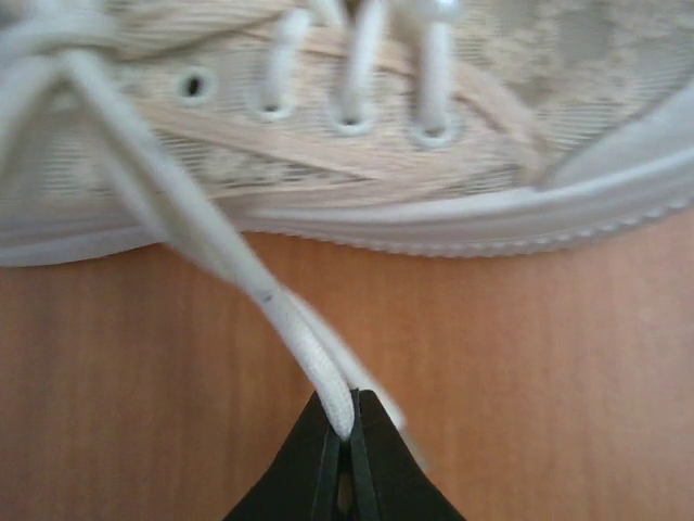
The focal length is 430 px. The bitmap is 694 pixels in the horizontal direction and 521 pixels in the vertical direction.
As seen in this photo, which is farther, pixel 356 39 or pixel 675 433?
pixel 675 433

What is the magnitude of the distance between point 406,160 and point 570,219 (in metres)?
0.039

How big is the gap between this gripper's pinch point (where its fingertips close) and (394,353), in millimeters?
34

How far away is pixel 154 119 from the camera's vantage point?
79 mm

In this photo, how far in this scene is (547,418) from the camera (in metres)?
0.119

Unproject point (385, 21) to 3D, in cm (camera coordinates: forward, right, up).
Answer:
(7.9, 0.8, 4.5)

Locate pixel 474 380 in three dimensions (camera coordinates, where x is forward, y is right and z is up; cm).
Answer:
(12.2, 3.8, -3.4)

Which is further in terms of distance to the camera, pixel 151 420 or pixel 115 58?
pixel 151 420

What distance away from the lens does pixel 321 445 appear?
0.067m

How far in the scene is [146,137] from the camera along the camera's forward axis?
0.077m

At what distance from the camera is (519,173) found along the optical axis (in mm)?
81

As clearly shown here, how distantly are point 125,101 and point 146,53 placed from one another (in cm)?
1.0

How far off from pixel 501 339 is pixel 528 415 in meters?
0.022

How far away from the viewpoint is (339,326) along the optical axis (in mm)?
128

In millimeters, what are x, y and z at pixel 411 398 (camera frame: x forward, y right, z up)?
(124, 20, -40)

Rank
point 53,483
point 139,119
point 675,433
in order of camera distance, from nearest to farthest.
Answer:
point 139,119 < point 675,433 < point 53,483

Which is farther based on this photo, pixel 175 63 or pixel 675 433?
pixel 675 433

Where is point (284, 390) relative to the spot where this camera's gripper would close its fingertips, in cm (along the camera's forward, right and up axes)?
(3.3, -1.8, -0.4)

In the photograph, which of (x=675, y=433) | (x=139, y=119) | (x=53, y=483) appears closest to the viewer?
(x=139, y=119)

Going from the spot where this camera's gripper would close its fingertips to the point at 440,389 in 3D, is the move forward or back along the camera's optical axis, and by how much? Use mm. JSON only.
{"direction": "forward", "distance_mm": 28}

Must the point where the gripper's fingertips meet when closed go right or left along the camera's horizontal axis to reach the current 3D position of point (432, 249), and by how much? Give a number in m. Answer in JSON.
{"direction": "right", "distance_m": 0.022}

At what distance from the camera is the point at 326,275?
130 mm

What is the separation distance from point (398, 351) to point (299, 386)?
32 millimetres

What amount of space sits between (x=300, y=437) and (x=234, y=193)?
0.152 feet

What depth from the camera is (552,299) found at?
12.2 centimetres

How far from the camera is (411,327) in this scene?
0.412 feet

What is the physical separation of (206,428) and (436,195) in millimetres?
100
